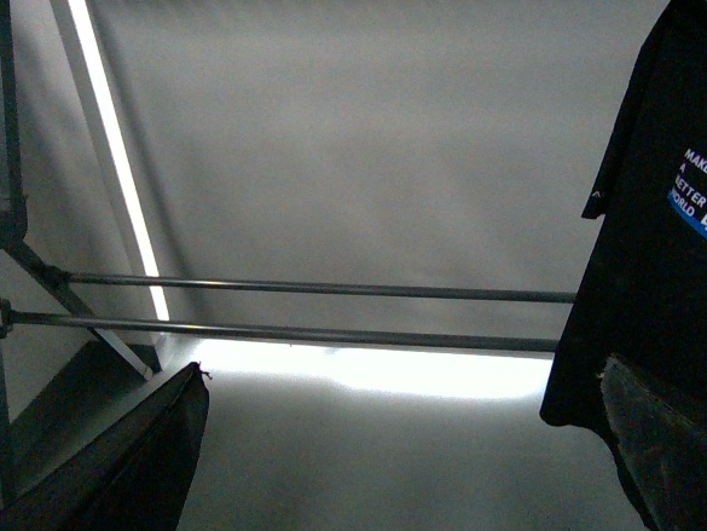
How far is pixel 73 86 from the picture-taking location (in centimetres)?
116.6

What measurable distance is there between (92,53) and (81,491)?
1.356m

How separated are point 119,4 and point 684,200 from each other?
1.216 metres

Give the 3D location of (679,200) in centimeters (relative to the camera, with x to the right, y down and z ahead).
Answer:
(43.2, -8.6, 63.0)

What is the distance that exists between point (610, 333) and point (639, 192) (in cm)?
23.0

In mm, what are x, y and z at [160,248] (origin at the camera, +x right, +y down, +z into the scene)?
(-582, -51, 1444)

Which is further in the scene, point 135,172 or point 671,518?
point 135,172

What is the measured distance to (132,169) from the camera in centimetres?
131.9

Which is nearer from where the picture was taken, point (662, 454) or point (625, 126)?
point (662, 454)

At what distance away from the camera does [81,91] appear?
1184mm

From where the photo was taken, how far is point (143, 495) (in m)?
0.074

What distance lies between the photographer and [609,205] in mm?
711

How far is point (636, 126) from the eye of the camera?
2.137 ft

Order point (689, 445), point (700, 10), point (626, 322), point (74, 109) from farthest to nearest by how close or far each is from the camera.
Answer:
point (74, 109), point (626, 322), point (700, 10), point (689, 445)

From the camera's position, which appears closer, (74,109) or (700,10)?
(700,10)

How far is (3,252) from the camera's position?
106.4 cm

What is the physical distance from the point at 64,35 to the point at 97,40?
69 millimetres

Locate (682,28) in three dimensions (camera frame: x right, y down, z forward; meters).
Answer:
(0.399, -0.288, 0.578)

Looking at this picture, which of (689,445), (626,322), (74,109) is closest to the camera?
(689,445)

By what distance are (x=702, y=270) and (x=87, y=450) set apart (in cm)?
71.8

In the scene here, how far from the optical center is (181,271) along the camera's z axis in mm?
1484

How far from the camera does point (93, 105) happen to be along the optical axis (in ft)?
3.948

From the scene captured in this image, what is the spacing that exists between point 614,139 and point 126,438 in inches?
29.99
